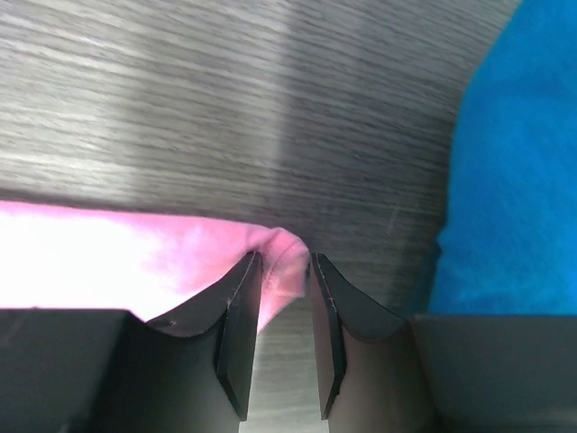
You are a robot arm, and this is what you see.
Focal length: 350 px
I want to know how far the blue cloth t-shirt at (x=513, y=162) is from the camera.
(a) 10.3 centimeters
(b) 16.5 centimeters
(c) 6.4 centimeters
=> c
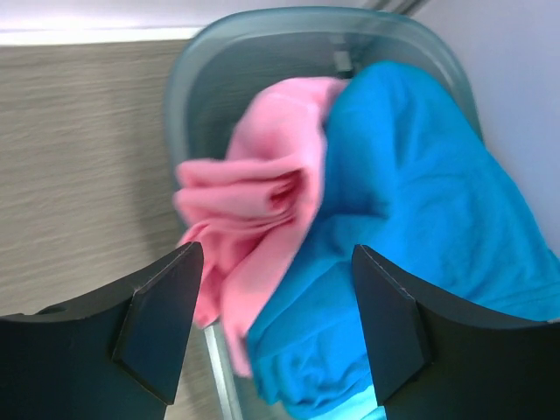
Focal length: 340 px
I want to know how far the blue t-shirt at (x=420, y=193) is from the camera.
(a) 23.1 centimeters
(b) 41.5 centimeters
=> a
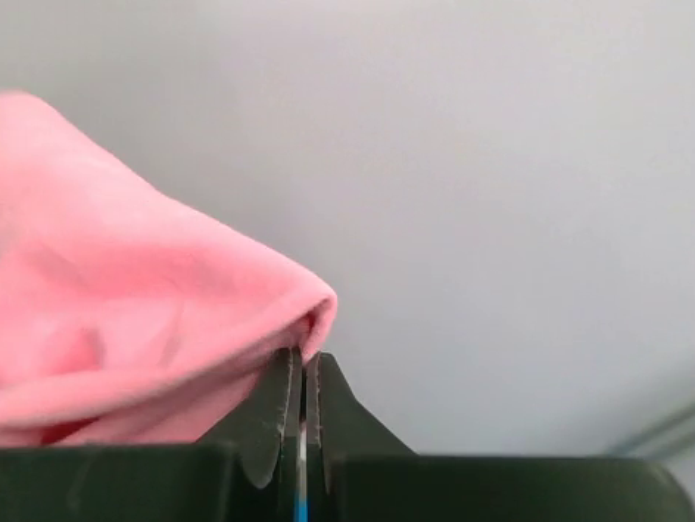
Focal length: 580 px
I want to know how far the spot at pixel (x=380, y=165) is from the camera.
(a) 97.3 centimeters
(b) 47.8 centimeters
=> b
